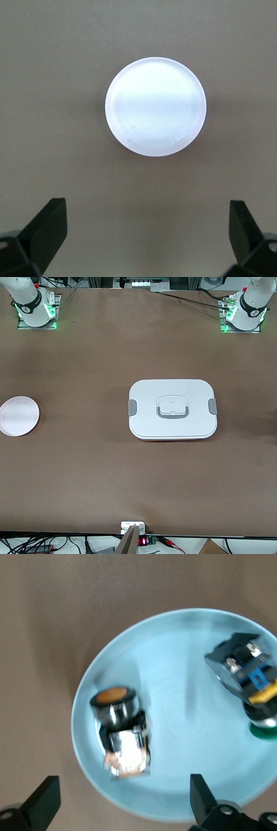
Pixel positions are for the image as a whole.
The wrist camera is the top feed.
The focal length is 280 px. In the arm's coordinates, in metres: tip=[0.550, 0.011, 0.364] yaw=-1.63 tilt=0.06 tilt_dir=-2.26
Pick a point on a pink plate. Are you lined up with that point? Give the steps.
Pink plate: at (155, 106)
Where the gripper would land: (151, 108)
Gap right in the picture ≈ 0.007 m
Gap up in the picture ≈ 0.002 m
Picture right, in the arm's axes = (cos(yaw), sin(yaw)) = (cos(-1.63), sin(-1.63)) = (-0.059, -0.998)
Picture up, in the arm's axes = (-sin(yaw), cos(yaw)) = (0.998, -0.059)
Move = gap right * picture right + gap up * picture up = 0.007 * (-0.059, -0.998) + 0.002 * (0.998, -0.059) = (0.002, -0.007) m
New position = tip + move = (0.550, 0.011) + (0.002, -0.007) = (0.552, 0.004) m
Distance to move = sqrt(0.002^2 + (-0.007)^2) = 0.007 m
Lined up (within 0.02 m)? 0.007 < 0.02, so yes
